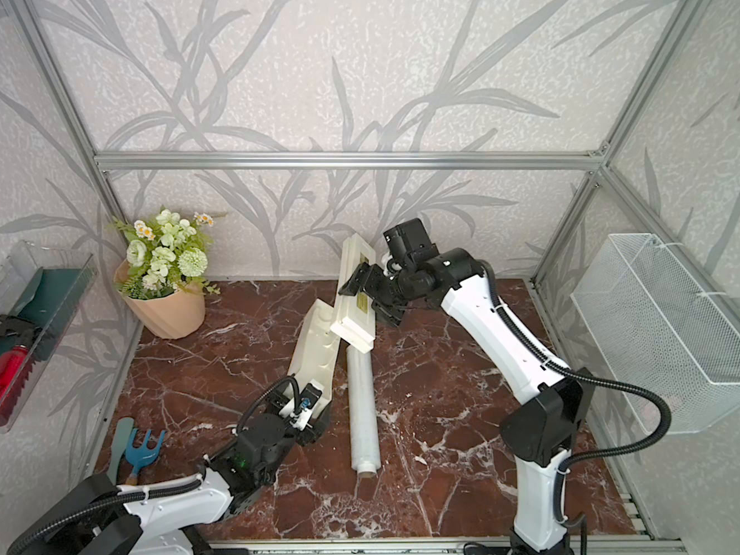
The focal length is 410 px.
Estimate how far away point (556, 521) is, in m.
0.608
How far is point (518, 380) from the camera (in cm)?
52.9
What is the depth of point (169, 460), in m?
0.891
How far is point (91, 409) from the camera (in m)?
0.986
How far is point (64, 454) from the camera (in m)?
0.887
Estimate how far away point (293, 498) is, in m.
0.838
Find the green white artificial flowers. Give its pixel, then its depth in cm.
(168, 255), 88.3 cm
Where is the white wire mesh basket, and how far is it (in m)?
(688, 349), 0.624 m
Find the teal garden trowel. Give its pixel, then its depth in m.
(124, 429), 0.916 m
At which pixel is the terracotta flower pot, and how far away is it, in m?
(179, 313), 0.970 m
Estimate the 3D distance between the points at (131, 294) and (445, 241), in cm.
85.0
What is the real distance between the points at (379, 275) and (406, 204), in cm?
41.9
